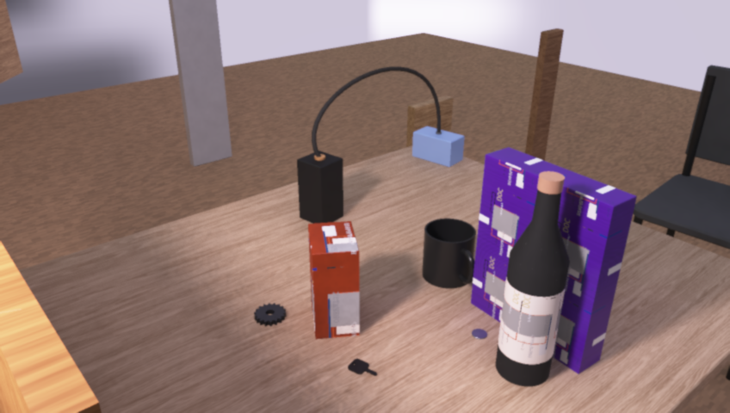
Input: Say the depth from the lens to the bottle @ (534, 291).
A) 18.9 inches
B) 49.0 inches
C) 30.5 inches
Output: C)
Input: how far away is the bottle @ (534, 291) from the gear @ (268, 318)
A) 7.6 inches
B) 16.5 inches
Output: B)
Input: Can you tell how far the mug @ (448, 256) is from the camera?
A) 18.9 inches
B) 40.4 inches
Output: B)
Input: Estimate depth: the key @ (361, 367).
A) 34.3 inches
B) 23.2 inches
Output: A)
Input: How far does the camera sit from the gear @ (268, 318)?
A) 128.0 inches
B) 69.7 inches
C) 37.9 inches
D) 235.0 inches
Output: C)
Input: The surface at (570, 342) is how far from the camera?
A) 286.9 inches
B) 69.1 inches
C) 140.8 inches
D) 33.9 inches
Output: D)
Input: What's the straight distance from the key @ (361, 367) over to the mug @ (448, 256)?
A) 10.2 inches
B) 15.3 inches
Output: A)
